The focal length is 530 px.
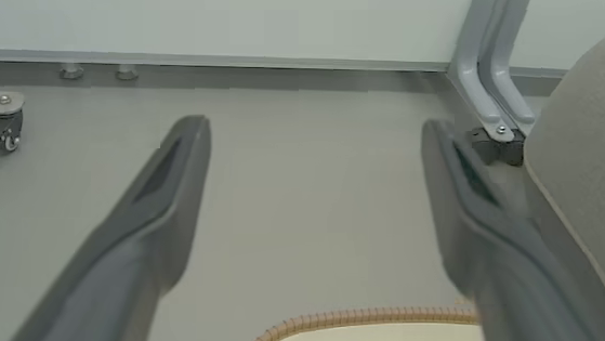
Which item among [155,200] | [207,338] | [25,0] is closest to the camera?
[155,200]

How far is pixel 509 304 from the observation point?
0.072 m

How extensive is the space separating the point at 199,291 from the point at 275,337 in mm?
227

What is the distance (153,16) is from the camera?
0.794m

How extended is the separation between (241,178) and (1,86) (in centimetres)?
42.9

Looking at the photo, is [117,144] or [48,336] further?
[117,144]

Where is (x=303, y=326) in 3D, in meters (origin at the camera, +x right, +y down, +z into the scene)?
(0.002, 0.125, 0.451)

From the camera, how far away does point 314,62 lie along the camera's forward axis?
2.976ft

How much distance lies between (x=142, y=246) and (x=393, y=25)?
86.7cm

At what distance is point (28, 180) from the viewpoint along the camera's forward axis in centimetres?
72.3

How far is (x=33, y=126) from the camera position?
79.7cm

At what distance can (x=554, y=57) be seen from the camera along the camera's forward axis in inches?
39.30

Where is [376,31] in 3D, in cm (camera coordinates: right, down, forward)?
(12.7, -23.7, 88.8)

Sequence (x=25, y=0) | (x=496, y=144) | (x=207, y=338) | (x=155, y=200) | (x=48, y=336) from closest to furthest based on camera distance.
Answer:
(x=48, y=336) < (x=155, y=200) < (x=207, y=338) < (x=25, y=0) < (x=496, y=144)

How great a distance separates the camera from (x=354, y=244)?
0.727m

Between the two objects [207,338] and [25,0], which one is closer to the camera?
[207,338]

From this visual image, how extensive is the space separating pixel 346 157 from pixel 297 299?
27.1cm

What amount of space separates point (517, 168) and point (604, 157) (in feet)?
1.033

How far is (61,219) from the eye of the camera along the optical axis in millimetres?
688

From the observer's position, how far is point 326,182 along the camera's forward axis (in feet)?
2.639

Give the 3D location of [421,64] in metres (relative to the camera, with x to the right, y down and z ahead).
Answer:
(0.217, -0.193, 0.953)

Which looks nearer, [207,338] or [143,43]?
[207,338]

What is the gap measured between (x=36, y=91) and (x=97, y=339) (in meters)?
0.904
